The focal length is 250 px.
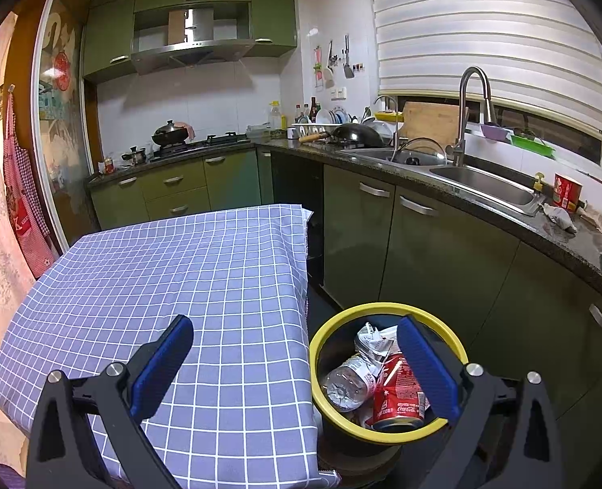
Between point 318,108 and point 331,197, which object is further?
point 318,108

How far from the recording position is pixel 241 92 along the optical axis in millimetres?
1915

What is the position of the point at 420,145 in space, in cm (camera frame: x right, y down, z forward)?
(58.2, -48.2, 104.0)

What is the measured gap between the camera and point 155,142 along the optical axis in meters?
1.548

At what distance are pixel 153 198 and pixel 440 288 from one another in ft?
5.653

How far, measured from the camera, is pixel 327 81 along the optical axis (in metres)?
1.588

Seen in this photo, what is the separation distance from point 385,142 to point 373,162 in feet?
1.739

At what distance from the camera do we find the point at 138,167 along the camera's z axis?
1.352 metres

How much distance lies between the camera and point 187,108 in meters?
1.755

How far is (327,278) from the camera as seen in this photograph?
127.8 cm

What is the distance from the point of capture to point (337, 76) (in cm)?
148.1

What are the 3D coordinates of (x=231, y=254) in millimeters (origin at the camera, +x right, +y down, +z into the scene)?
(-133, 19, 462)

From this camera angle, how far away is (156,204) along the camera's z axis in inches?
59.40

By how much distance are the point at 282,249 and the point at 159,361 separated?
40.5 centimetres

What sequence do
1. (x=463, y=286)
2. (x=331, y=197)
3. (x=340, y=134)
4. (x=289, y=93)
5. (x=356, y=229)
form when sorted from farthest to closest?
(x=289, y=93) > (x=340, y=134) > (x=331, y=197) > (x=356, y=229) > (x=463, y=286)

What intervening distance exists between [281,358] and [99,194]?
1.761 meters

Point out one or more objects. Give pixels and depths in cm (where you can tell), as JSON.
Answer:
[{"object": "crushed clear bottle", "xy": [348, 382]}, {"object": "sink", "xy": [494, 187], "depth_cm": 63.5}, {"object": "red cola can", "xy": [398, 396], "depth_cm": 25.0}, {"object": "yellow-rimmed trash bin", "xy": [317, 356], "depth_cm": 31.5}]

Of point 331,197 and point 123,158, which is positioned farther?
point 123,158
